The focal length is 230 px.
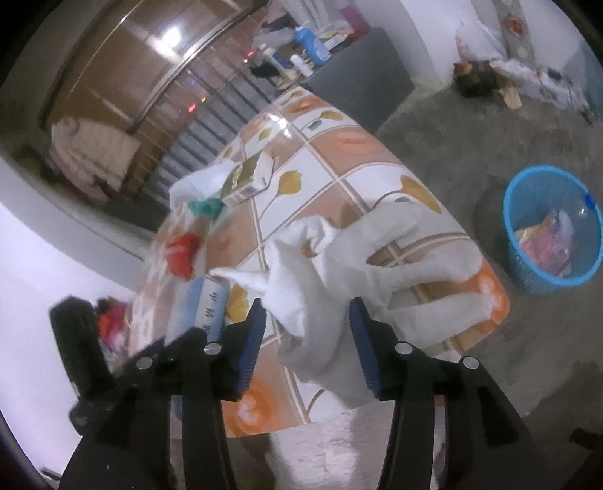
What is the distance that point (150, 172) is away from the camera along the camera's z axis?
189.7 centimetres

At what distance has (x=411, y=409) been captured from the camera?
4.8 cm

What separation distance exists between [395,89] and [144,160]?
2.263 metres

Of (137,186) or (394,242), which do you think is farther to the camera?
(137,186)

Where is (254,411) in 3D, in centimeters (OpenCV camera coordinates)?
(-4.0, 12.0, 13.6)

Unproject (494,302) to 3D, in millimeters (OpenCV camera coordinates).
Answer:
(105, 31, 98)

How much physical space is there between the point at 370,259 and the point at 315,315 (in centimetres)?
4.9

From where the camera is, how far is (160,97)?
4.809 feet

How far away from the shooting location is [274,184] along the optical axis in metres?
0.255

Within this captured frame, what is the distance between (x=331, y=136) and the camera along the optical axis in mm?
237

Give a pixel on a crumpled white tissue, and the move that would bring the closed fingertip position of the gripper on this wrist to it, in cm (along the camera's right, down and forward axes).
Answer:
(339, 271), offset (1.6, -2.3, -0.2)

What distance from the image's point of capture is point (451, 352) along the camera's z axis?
8.8cm

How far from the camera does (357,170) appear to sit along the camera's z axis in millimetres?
185

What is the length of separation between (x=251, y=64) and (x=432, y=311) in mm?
2310

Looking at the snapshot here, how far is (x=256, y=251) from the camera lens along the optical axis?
0.720ft

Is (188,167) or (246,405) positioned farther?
(188,167)

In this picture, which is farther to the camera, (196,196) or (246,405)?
(196,196)

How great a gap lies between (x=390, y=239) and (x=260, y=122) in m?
0.404
